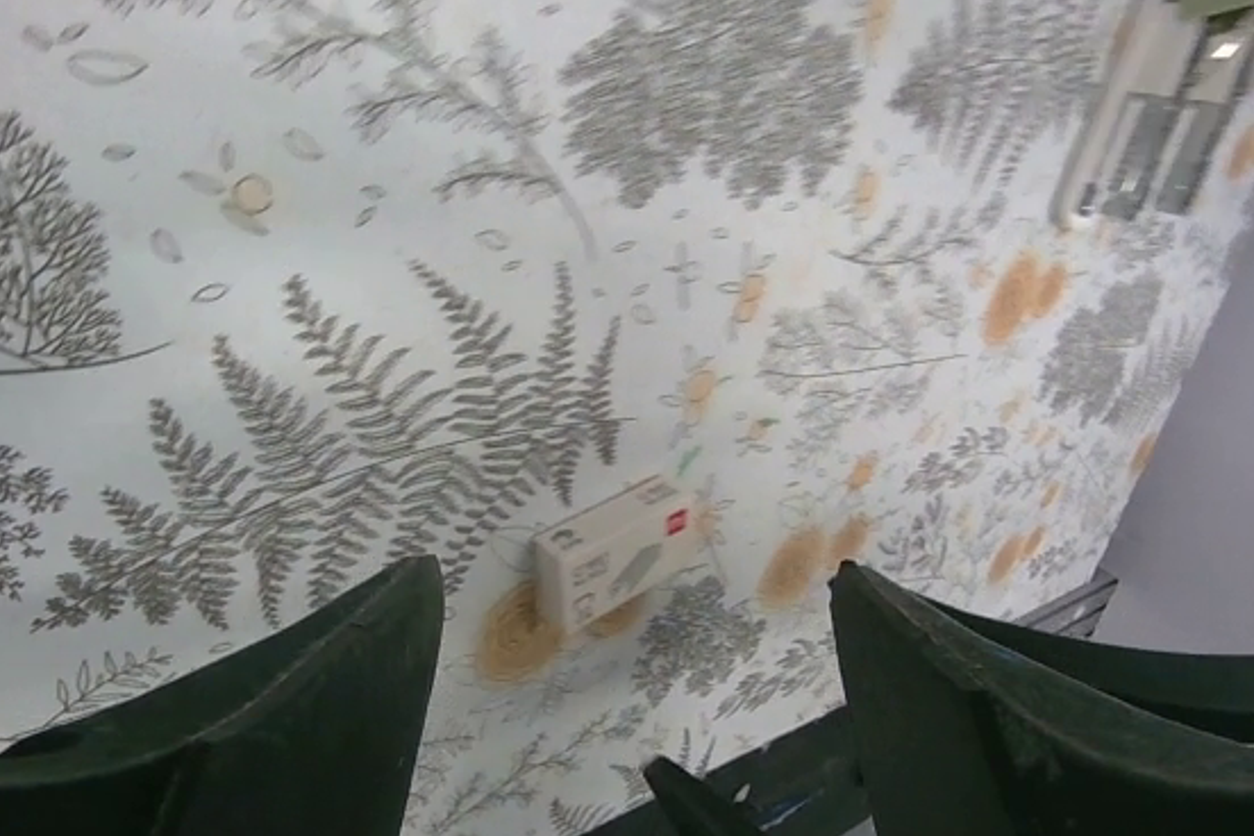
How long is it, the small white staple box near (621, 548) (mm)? I'd put the small white staple box near (621, 548) at 58 millimetres.
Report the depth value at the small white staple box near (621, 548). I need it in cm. Approximately 28 centimetres.
